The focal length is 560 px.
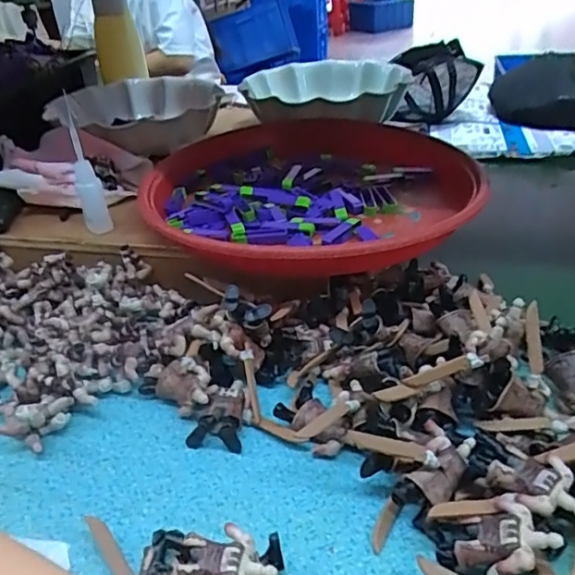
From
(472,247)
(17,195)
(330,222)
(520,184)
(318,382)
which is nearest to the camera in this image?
(318,382)

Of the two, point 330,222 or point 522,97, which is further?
point 522,97

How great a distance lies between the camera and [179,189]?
58.5cm

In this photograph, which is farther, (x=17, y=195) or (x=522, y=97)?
(x=522, y=97)

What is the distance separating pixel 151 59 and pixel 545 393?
4.917 feet

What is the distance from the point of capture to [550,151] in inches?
30.99

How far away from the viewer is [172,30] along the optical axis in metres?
1.49

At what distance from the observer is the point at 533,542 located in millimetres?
276

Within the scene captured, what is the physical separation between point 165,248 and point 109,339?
4.33 inches

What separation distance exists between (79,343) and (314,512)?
8.71 inches

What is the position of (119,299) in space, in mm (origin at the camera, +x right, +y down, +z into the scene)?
(-139, 10, 465)

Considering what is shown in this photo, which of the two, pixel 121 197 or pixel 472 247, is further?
pixel 472 247

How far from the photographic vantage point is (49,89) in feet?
2.42

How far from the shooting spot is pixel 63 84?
2.466 ft

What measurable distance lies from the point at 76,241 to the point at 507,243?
685 mm

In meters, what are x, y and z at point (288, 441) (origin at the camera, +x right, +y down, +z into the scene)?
(0.001, 0.104, 0.378)

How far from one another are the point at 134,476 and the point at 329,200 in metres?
0.28

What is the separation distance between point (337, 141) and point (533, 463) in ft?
1.37

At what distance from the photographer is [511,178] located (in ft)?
2.69

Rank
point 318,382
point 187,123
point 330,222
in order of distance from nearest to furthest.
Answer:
1. point 318,382
2. point 330,222
3. point 187,123

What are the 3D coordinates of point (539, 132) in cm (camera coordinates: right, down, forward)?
(38.6, -23.7, 85.7)

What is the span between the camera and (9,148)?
60.9 cm

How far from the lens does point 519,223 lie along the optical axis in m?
0.89
